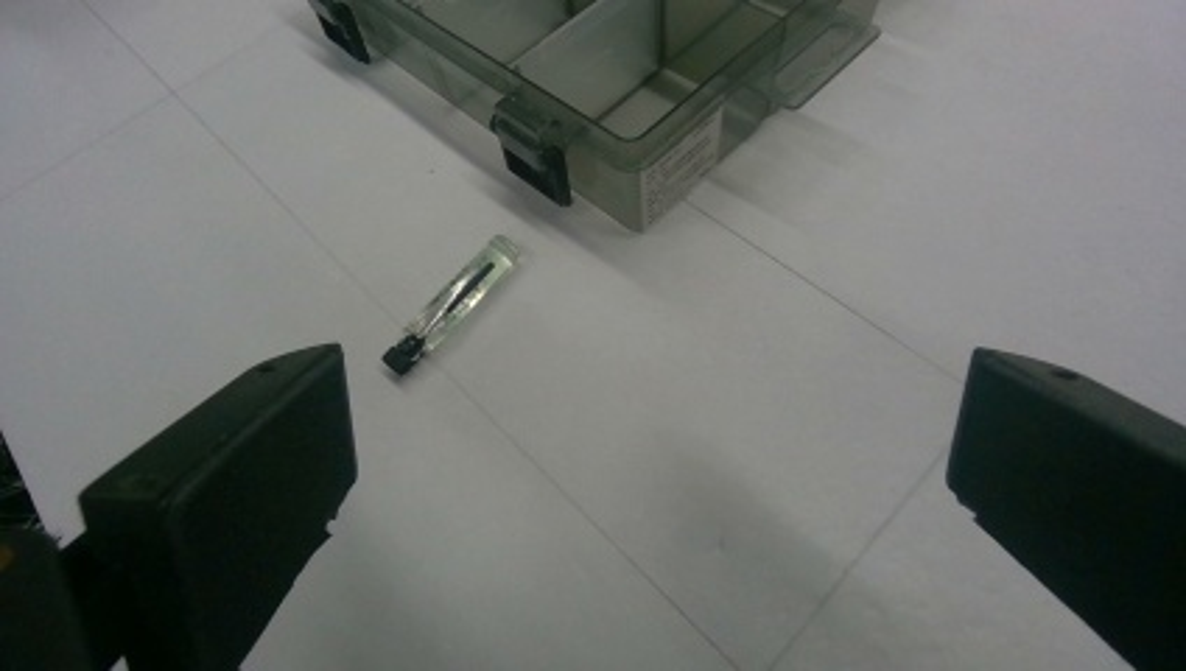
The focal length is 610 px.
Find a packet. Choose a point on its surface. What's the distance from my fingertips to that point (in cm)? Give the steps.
Where the fingertips would meet: at (640, 370), depth ~ 11.2 cm
Packet: at (451, 303), depth ~ 18.5 cm
Forward = object depth - fingertip depth = 18.5 - 11.2 = 7.3 cm
Right of the fingertips ~ -5.1 cm
Down from the fingertips ~ -1.6 cm
Total distance = sqrt(forward**2 + right**2 + down**2) = sqrt(7.3**2 + (-5.1)**2 + (-1.6)**2) = 9.0 cm
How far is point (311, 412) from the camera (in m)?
0.08
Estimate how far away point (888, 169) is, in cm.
19.4
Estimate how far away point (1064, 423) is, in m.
0.07
